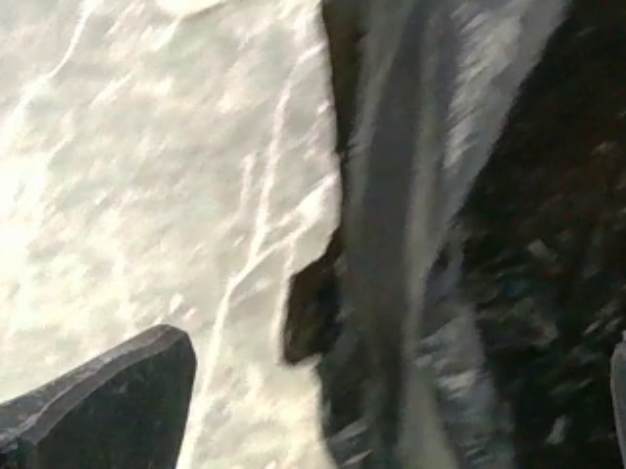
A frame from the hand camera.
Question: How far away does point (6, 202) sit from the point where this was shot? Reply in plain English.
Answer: Point (6, 202) is at a depth of 48.1 centimetres.

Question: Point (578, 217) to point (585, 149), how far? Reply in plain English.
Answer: From point (578, 217) to point (585, 149) it is 3.7 centimetres.

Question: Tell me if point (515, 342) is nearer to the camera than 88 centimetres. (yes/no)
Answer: Yes.

